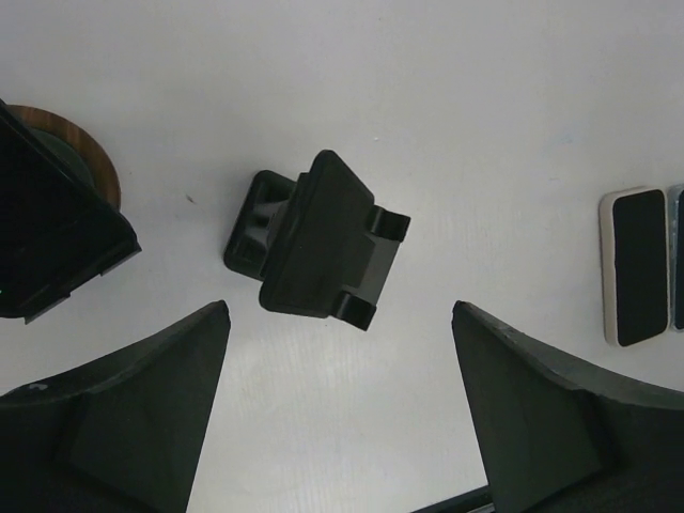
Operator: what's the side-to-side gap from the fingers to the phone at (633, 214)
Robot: Right by 26.8 cm
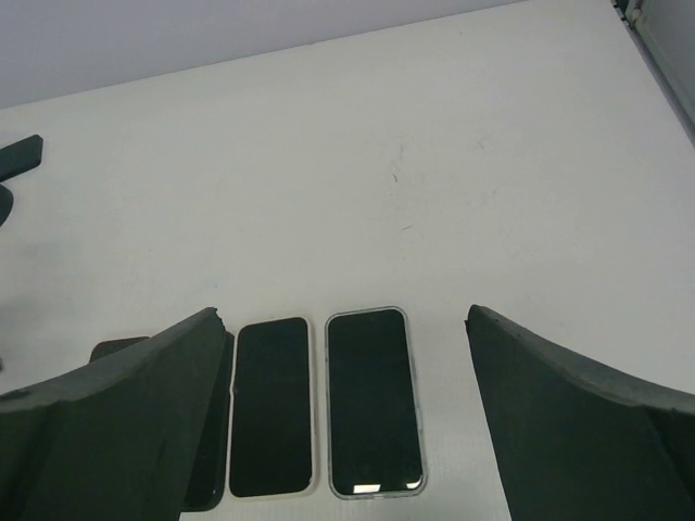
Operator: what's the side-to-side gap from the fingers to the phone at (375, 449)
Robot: Right by 2.2 cm
